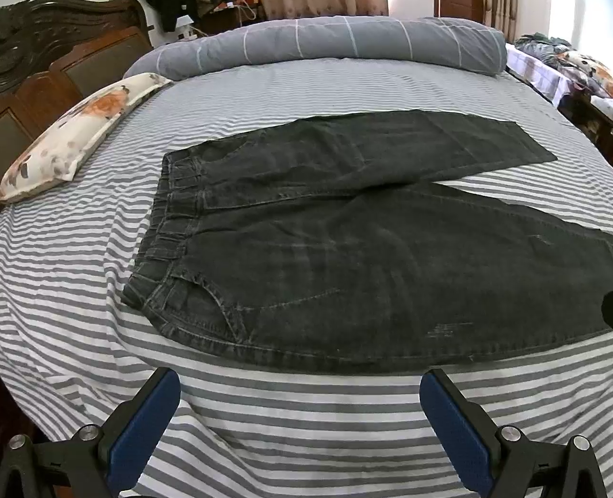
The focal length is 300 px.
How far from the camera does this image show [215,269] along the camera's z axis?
30.8cm

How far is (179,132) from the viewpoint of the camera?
0.571 m

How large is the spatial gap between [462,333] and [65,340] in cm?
47.5

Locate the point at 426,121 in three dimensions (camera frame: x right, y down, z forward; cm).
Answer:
(23.5, -25.7, 51.2)

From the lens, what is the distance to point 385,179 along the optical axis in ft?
1.263

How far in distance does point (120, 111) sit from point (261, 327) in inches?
32.35

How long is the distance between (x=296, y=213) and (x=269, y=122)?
10.95 inches

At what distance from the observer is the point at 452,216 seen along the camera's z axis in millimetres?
342

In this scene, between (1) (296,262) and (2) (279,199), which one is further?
(2) (279,199)

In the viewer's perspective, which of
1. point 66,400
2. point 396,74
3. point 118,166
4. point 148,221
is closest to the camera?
point 66,400

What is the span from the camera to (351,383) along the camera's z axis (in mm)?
243

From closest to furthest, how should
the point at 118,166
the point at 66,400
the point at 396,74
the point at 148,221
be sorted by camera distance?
the point at 66,400 → the point at 148,221 → the point at 118,166 → the point at 396,74

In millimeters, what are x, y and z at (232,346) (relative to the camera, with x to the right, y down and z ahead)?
(-69, 90, 259)

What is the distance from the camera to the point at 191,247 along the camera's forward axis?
1.081 feet

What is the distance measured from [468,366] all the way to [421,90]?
690 mm

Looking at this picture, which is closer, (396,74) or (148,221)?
(148,221)

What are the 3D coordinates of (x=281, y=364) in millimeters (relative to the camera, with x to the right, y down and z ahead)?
(-23, 105, 253)

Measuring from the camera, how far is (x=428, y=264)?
300 mm

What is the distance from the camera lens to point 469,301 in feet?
0.886

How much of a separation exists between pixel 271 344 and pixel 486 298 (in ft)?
0.750

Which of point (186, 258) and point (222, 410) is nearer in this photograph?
point (222, 410)

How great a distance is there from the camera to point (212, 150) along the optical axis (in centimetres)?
47.2

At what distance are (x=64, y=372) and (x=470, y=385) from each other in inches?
18.31
